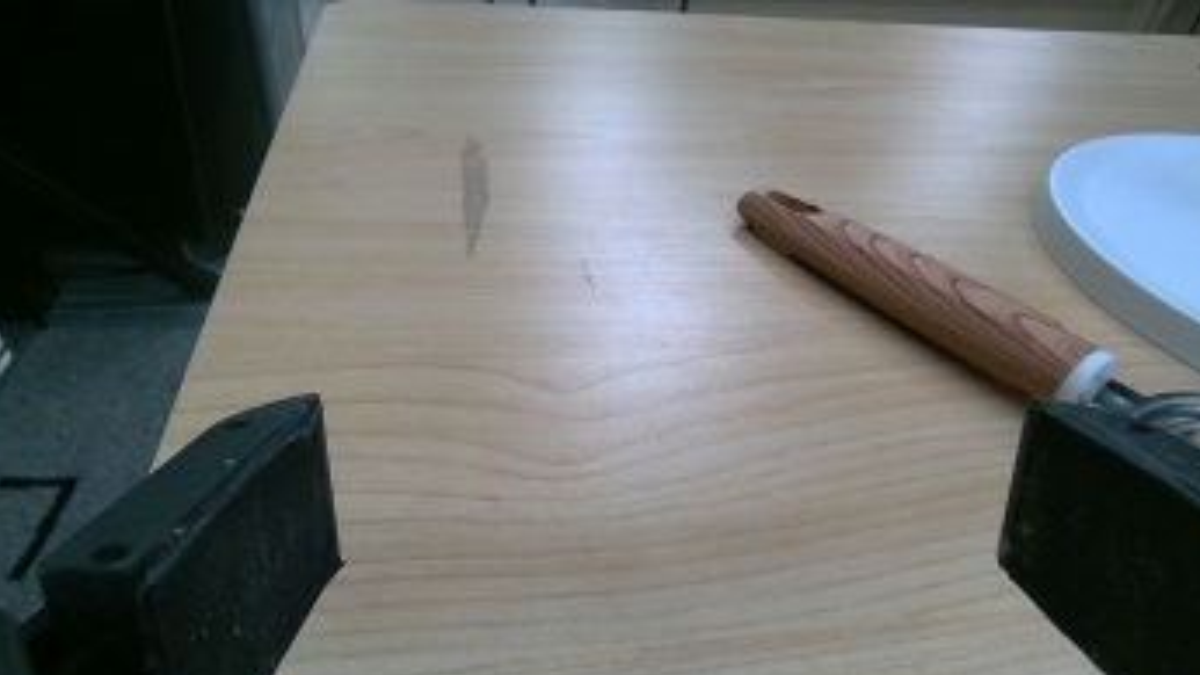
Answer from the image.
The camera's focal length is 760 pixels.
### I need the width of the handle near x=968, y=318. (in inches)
0.8 inches.

